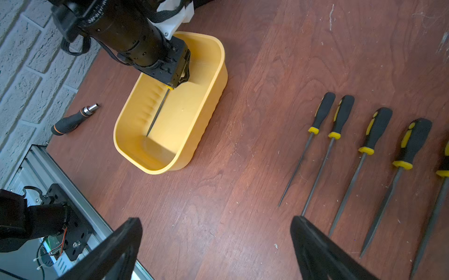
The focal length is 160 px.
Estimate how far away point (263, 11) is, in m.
0.33
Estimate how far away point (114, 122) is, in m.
0.41
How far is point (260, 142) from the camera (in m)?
0.27
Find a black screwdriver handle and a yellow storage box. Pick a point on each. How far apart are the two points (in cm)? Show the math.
Black screwdriver handle: at (376, 128), depth ≈ 20.5 cm
Yellow storage box: at (159, 153), depth ≈ 32.5 cm
Gap in the image plane ≈ 32.9 cm
Depth gap = 32.5 - 20.5 = 12.0 cm
Distance = √(gap in the image plane² + depth gap²) = √(32.9² + 12.0²) = 35.0 cm
